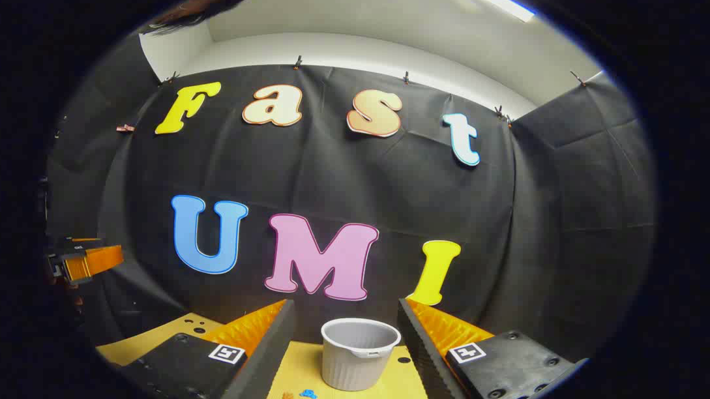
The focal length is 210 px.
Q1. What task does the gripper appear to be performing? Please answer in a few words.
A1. Approaching or grasping a small container

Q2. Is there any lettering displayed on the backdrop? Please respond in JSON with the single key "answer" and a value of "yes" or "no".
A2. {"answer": "yes"}

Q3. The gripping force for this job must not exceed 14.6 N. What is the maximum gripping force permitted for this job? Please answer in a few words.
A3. 14.6 N

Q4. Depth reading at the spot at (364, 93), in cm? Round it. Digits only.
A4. 76

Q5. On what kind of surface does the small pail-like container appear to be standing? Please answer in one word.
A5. Table

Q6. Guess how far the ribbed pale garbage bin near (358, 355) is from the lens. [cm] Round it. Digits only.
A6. 35

